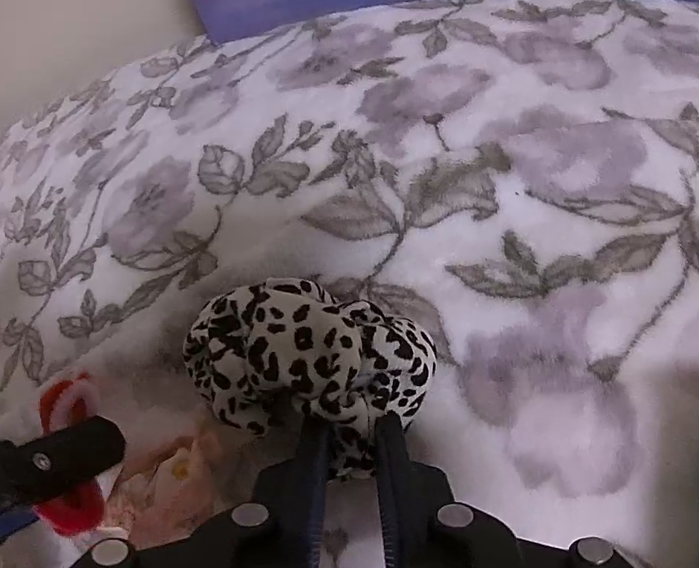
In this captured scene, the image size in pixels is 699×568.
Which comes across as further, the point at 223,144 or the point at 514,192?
the point at 223,144

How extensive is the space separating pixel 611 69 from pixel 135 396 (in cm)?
26.8

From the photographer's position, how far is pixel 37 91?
399mm

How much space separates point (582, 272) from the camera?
14.1cm

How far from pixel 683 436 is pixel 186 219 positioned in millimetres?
224

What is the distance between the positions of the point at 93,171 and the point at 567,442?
31.1 centimetres

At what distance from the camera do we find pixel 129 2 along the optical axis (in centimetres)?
32.8

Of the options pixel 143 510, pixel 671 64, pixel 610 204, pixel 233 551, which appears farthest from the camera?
pixel 671 64

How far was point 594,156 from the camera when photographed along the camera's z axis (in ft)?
0.498

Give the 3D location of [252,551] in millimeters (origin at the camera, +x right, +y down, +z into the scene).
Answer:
(-18, 48, 72)

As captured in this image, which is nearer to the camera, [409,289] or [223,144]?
[409,289]

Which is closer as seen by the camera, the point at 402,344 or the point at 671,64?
the point at 402,344

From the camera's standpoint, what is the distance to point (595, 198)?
5.98 inches

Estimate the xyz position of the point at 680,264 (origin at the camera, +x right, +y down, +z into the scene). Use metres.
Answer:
(0.117, -0.008, 0.130)

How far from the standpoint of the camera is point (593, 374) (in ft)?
0.407

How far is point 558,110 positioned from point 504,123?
28 mm

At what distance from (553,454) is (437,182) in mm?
101

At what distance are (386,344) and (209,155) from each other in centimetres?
16.5

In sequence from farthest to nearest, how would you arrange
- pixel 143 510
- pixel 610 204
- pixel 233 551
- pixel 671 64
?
pixel 671 64
pixel 610 204
pixel 143 510
pixel 233 551

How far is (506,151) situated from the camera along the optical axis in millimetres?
158

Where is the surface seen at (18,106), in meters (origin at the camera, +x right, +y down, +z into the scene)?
(-0.395, -0.220, 0.413)

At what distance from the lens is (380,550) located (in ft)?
0.389

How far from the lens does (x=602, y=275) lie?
0.138 meters
